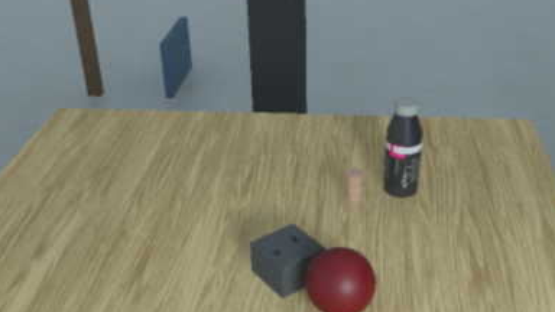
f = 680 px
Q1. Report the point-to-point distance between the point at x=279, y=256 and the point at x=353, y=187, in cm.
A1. 19 centimetres

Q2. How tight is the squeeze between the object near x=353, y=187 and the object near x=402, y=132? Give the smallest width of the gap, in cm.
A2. 3 centimetres

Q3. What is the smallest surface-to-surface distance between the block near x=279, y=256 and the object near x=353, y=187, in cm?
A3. 13 centimetres

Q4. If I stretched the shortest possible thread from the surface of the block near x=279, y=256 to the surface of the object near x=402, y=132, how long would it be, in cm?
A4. 18 centimetres

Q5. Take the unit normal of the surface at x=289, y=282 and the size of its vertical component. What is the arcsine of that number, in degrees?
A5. 0°

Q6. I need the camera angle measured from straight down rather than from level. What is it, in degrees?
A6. 61°

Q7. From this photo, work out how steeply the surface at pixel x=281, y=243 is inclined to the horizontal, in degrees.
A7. 0°

